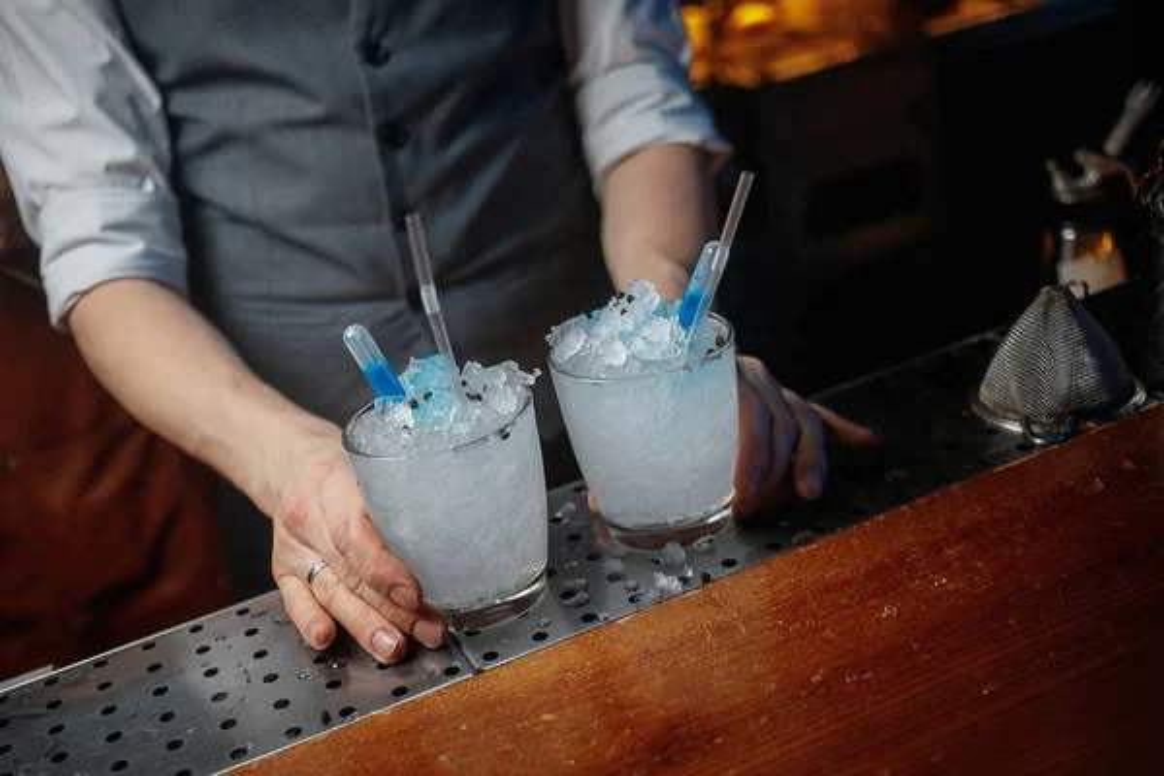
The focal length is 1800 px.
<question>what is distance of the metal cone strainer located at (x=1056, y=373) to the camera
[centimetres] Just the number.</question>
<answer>91</answer>
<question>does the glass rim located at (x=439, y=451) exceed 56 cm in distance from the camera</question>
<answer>Yes</answer>
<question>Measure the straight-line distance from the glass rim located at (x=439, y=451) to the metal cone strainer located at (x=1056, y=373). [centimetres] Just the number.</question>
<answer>33</answer>
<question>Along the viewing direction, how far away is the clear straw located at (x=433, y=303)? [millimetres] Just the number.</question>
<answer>814</answer>
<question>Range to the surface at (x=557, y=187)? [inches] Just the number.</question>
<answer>50</answer>
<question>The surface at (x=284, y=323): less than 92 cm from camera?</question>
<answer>No</answer>
